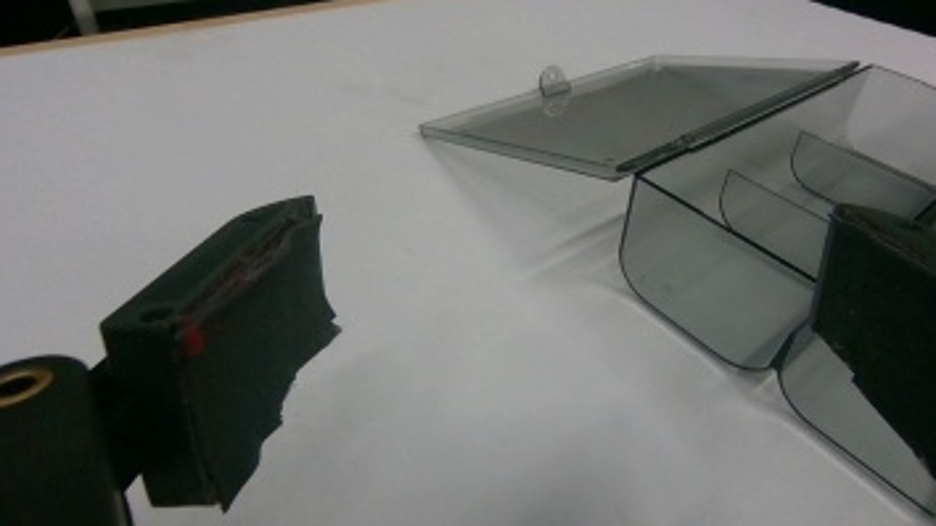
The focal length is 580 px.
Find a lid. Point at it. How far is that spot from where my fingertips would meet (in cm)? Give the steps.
Where the fingertips would meet: at (564, 247), depth ≈ 11.4 cm
Lid: at (604, 122), depth ≈ 29.5 cm
Ahead = object depth − fingertip depth = 29.5 − 11.4 = 18.1 cm
Right of the fingertips ≈ 3.6 cm
Down from the fingertips ≈ -5.2 cm
Total distance = √(ahead² + right² + down²) = √(18.1² + 3.6² + (-5.2)²) = 19.2 cm
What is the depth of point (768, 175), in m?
0.25
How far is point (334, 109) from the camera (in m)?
0.29
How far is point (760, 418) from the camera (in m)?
0.16
